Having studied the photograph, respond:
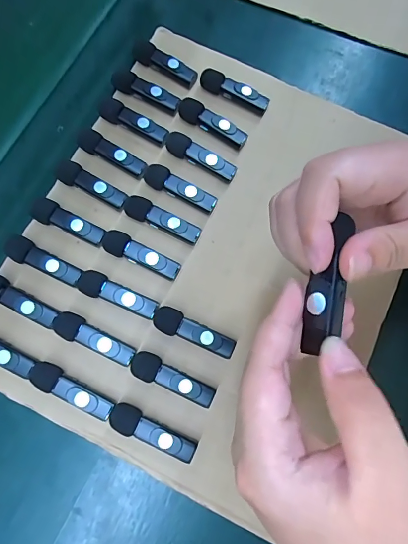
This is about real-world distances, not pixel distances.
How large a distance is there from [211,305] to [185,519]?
15.5 centimetres

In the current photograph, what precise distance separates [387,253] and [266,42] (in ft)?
0.975

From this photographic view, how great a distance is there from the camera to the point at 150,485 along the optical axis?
0.941 feet

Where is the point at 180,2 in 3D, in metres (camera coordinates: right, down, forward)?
(-0.023, -0.269, 0.373)

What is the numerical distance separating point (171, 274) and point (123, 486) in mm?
158

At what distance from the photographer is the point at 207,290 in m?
0.311

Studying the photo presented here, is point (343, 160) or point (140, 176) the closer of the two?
point (343, 160)

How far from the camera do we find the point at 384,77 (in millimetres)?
359

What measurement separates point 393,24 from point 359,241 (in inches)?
14.13

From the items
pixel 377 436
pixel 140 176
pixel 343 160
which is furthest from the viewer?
pixel 140 176

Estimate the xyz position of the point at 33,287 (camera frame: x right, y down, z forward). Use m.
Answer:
(-0.136, 0.012, 0.308)

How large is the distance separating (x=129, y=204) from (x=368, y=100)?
9.65 inches

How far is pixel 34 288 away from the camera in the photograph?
1.013 feet

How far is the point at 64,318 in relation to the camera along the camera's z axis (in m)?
0.296

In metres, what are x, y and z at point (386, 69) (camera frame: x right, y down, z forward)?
(0.176, -0.195, 0.360)

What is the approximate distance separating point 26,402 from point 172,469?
0.120m

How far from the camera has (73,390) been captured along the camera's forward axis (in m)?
0.280

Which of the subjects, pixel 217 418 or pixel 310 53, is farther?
pixel 310 53

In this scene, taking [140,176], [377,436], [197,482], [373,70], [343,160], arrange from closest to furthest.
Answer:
[377,436] → [343,160] → [197,482] → [140,176] → [373,70]

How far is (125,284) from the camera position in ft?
1.035

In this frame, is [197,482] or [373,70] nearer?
[197,482]

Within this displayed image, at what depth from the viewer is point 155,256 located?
11.94 inches

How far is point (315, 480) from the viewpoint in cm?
14.3
